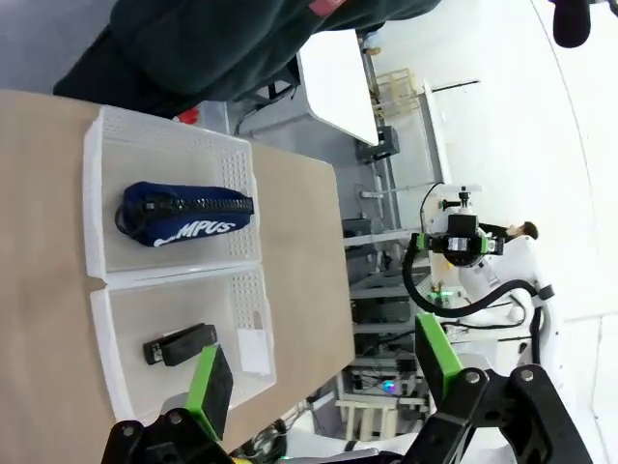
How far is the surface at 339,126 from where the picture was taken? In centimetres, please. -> 112.1 centimetres
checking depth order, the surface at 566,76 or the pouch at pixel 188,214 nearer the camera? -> The pouch at pixel 188,214
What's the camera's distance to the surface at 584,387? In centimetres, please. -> 253.8 centimetres
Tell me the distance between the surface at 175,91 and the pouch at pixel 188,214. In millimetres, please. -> 264 millimetres
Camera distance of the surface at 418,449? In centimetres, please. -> 7.2 centimetres
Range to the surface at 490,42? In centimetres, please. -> 299.4 centimetres
